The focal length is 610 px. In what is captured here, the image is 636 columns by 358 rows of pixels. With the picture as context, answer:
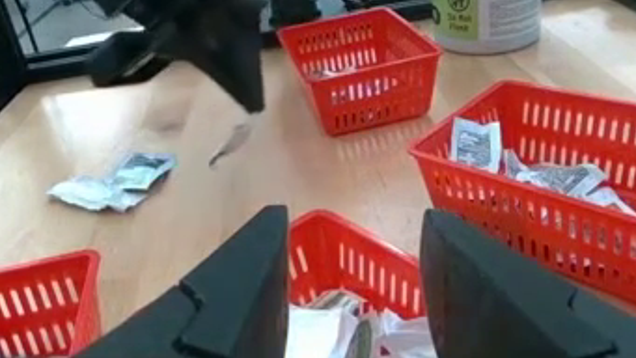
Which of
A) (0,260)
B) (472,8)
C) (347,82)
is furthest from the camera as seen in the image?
(472,8)

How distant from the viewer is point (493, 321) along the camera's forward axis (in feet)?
0.257

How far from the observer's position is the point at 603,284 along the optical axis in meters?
0.313

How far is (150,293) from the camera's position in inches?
14.27

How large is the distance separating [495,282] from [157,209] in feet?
1.282

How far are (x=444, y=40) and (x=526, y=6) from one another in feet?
0.277

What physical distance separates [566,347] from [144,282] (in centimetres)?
33.9

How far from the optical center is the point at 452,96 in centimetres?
53.2

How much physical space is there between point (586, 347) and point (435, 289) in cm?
3.7

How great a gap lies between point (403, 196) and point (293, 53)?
23.3 cm

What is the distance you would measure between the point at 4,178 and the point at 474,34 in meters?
0.457

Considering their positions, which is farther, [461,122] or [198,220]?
[198,220]

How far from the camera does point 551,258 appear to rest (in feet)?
1.080

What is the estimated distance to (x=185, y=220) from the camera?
1.396 feet

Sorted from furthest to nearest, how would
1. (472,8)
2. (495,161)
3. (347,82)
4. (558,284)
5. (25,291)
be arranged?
1. (472,8)
2. (347,82)
3. (495,161)
4. (25,291)
5. (558,284)

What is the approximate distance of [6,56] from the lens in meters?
0.695

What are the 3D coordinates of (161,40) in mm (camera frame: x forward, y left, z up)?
(412, 108, 96)

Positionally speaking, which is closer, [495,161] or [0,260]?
[495,161]

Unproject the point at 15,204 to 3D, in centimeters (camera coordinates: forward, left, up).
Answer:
(48.0, 24.2, -2.0)

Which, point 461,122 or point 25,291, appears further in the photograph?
point 461,122

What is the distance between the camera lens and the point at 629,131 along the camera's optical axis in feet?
1.206

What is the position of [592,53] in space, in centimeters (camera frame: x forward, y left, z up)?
(57.0, -25.7, 11.8)

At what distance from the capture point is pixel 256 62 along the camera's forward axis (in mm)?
415
